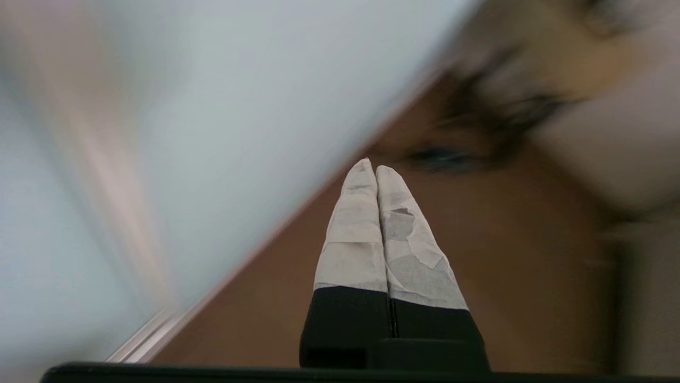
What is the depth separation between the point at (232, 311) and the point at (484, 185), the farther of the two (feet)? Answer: Around 1.7 ft.
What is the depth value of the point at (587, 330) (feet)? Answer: Around 4.1 ft.
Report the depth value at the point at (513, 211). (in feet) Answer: Around 4.7 ft.
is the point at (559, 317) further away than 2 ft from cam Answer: Yes.
